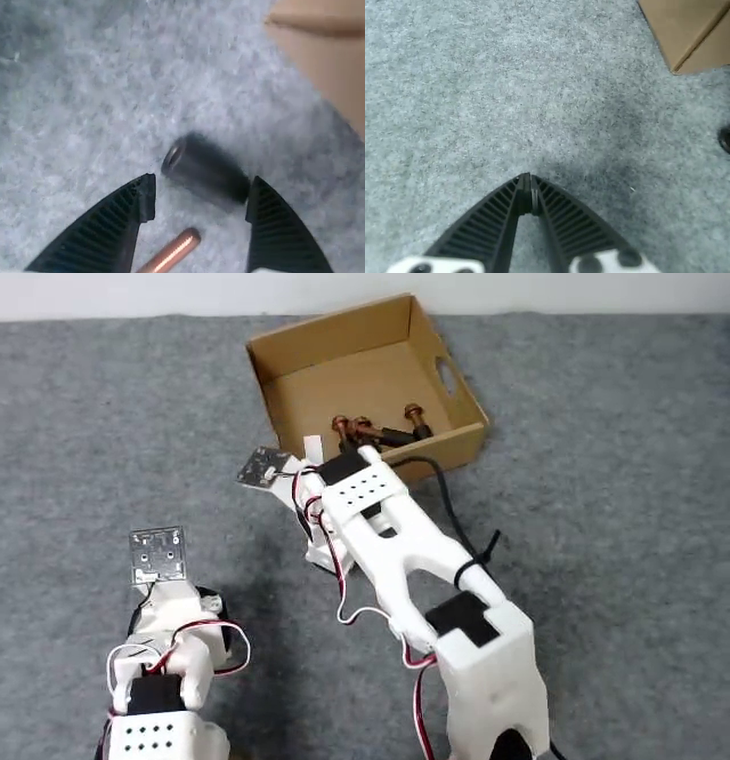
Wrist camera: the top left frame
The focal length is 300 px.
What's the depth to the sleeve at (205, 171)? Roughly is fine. The sleeve at (205, 171) has a depth from the camera of 12 centimeters.
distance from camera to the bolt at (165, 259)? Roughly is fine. From the look of it, the bolt at (165, 259) is 15 centimeters from the camera.
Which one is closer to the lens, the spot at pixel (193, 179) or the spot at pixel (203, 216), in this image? Between the spot at pixel (193, 179) and the spot at pixel (203, 216), the one closer to the camera is the spot at pixel (193, 179).
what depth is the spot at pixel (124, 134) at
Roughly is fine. From the lens, the spot at pixel (124, 134) is about 13 centimeters away.
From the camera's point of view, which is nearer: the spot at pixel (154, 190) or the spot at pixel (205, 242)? Comparing the spot at pixel (154, 190) with the spot at pixel (205, 242), the nearer to the camera is the spot at pixel (154, 190).
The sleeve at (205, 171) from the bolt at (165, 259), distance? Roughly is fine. From the sleeve at (205, 171) to the bolt at (165, 259) it is 6 centimeters.
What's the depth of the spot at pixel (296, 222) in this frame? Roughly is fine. The estimated depth of the spot at pixel (296, 222) from the camera is 10 centimeters.
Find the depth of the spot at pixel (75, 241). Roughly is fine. Measured from the camera, the spot at pixel (75, 241) is 9 centimeters away.
